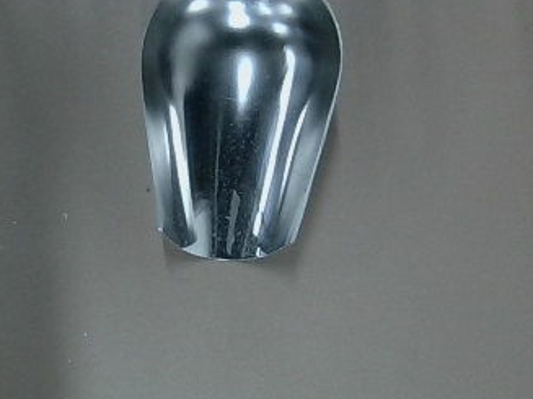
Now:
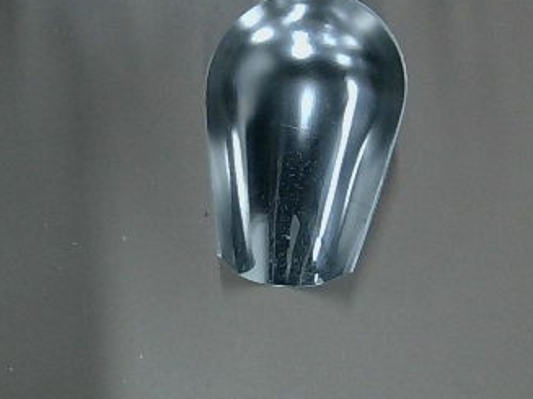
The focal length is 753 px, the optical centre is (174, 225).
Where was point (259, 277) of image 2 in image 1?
[202, 251]
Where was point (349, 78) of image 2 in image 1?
[287, 48]
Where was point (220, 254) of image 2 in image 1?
[162, 229]
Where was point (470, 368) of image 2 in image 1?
[414, 336]
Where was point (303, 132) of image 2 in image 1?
[243, 104]
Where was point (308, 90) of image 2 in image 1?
[247, 61]
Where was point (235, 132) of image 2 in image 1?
[173, 105]
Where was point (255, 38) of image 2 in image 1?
[190, 8]
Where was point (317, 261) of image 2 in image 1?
[258, 234]
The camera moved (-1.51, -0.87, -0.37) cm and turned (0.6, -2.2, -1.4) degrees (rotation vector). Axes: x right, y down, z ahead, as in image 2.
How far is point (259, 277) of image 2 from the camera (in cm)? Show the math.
Same point in image 1: (202, 251)
Lens distortion: small
Corrected for the turn = (202, 251) rotated by (-0.6, 2.2, 1.4) degrees = (230, 260)
Parallax in x = 230 − 259 = -29 px
Pixels from centre = 230 − 174 = 56 px
Depth = (focal length × move right − pixels from centre × move ahead) / parallax = (753 × (-1.51) − 56 × (-0.37)) / (-29) = (-1137.03 − (-20.72)) / (-29) = -1116.31 / (-29) = 38.5 cm
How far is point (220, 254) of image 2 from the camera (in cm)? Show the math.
Same point in image 1: (162, 229)
Lens distortion: small
Corrected for the turn = (162, 229) rotated by (-0.6, 2.2, 1.4) degrees = (191, 237)
Parallax in x = 191 − 220 = -29 px
Pixels from centre = 191 − 174 = 17 px
Depth = (focal length × move right − pixels from centre × move ahead) / parallax = (753 × (-1.51) − 17 × (-0.37)) / (-29) = (-1137.03 − (-6.29)) / (-29) = -1130.74 / (-29) = 39.0 cm
